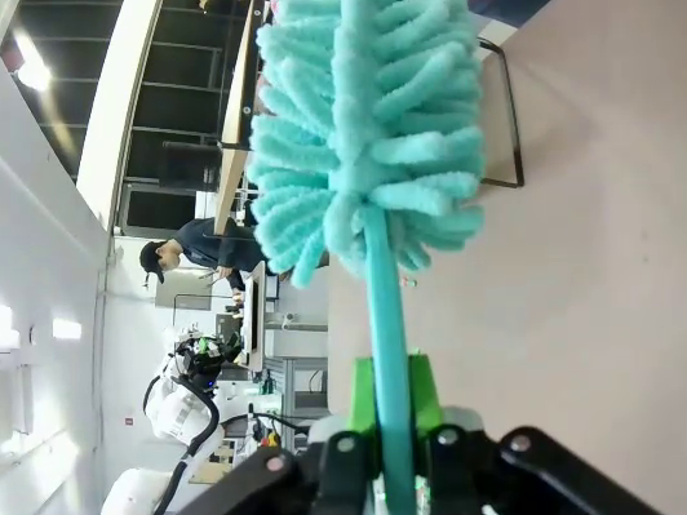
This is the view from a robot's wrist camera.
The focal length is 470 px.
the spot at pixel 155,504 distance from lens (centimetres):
92.7
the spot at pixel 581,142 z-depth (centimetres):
44.1
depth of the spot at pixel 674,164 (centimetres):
32.6
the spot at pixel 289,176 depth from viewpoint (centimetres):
15.6
